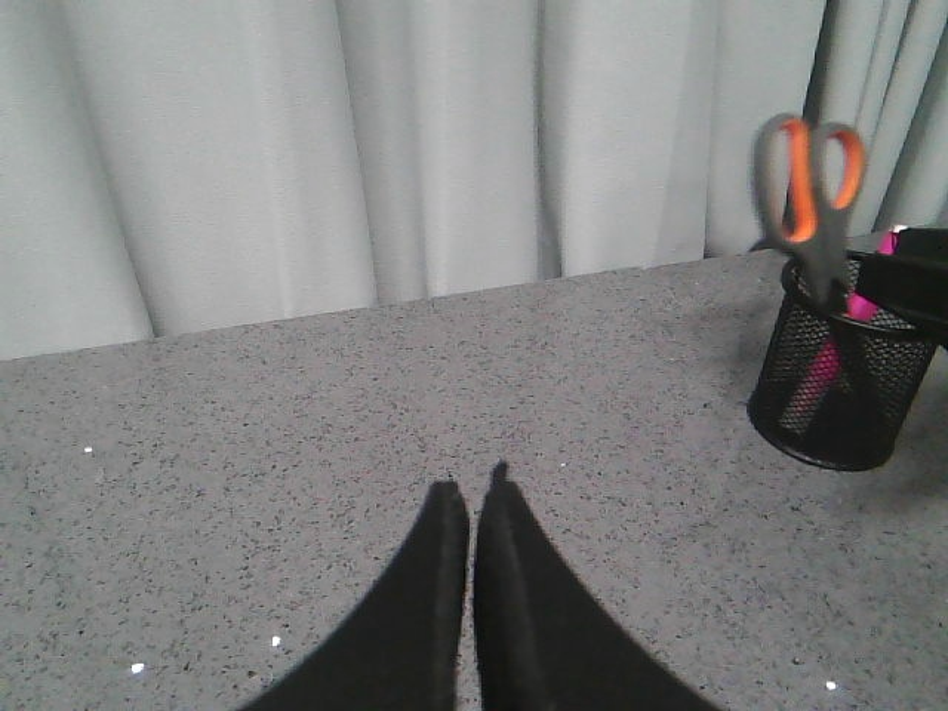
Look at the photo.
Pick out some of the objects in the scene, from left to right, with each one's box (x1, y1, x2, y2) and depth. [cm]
white curtain: [0, 0, 948, 358], 48.4 cm
black mesh pen holder: [748, 259, 936, 471], 39.5 cm
orange and gray scissors: [754, 114, 865, 313], 37.6 cm
pink marker: [779, 225, 905, 434], 39.1 cm

